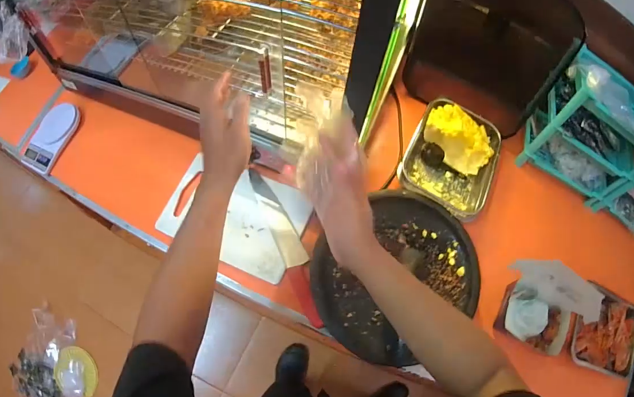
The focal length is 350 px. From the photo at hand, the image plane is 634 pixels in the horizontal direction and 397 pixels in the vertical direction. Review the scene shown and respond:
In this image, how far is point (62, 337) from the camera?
4.035 ft

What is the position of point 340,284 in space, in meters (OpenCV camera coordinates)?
(0.047, 0.161, 0.653)

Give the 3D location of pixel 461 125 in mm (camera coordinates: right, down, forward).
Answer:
(355, -179, 794)

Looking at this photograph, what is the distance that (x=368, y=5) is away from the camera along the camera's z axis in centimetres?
31.0

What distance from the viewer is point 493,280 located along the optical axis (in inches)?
27.77

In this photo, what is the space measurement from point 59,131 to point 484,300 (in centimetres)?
115.0

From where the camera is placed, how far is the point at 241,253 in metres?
0.696

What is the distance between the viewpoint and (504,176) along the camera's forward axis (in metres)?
0.800

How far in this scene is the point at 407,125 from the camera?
85.9cm

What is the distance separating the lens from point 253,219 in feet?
2.394

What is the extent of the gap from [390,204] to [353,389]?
36.05 inches

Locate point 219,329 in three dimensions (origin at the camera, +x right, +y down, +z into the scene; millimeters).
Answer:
(-408, 558, 1386)

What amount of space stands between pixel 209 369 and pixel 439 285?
1149 mm

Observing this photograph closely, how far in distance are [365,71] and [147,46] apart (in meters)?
0.759

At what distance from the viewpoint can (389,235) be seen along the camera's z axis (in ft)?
2.321

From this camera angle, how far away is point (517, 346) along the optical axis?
630 millimetres

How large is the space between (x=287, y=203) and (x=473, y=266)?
41.8cm

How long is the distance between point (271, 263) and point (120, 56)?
0.769m
